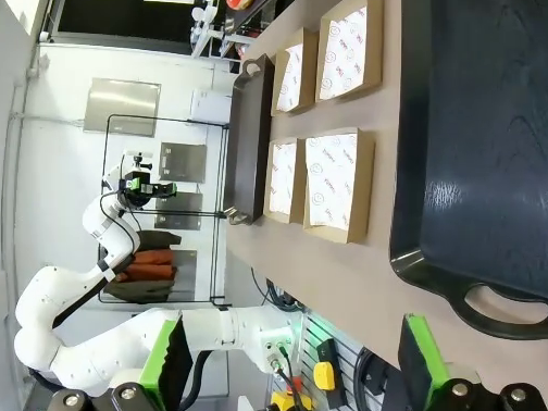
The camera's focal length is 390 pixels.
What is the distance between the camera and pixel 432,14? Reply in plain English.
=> Pixel 432,14 is at a depth of 0.372 meters.
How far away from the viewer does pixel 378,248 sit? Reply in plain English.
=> The range from the camera to pixel 378,248 is 0.460 meters.
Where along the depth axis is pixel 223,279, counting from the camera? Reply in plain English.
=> The z-distance from the camera to pixel 223,279 is 4.553 meters.
